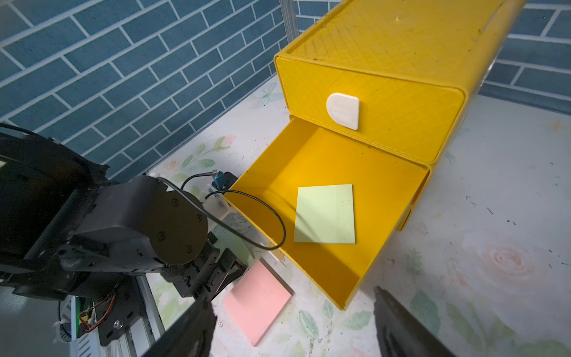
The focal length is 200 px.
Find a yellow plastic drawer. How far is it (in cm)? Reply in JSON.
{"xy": [312, 156], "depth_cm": 32.3}
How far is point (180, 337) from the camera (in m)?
0.068
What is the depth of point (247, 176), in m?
0.280
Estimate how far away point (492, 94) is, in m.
0.438
